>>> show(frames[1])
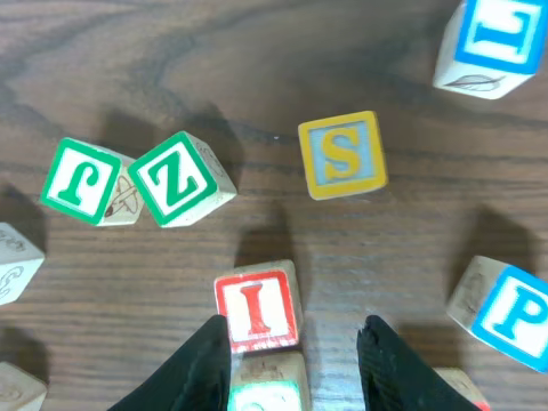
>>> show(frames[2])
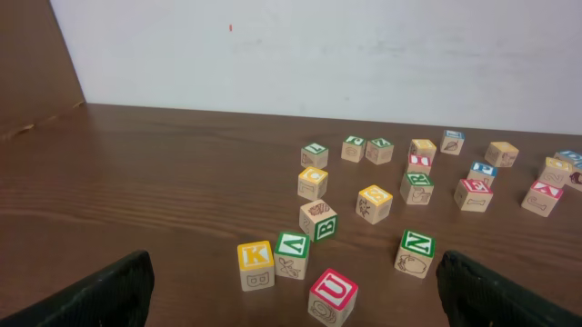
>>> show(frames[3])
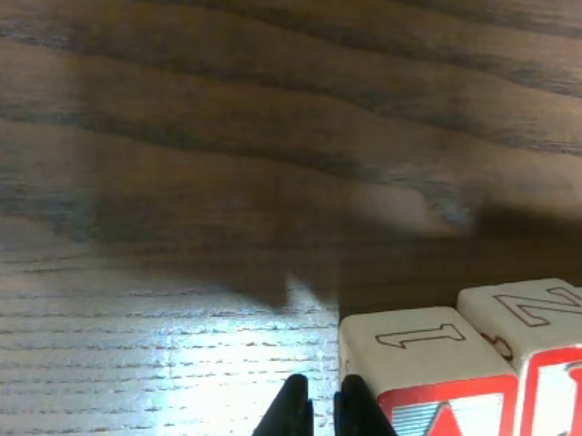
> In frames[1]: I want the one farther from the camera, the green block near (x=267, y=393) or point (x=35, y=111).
Point (x=35, y=111).
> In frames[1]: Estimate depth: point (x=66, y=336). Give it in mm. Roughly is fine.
192 mm.
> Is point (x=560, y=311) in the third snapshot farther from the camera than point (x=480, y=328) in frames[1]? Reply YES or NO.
NO.
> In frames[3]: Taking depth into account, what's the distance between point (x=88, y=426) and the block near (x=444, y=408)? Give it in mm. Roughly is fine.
81 mm.
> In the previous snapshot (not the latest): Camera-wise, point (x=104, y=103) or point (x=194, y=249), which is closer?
Point (x=194, y=249).
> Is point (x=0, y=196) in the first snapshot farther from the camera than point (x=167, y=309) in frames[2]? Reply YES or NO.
NO.
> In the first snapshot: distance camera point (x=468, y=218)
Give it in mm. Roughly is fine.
163 mm.
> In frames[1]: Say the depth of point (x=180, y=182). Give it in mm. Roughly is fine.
152 mm.
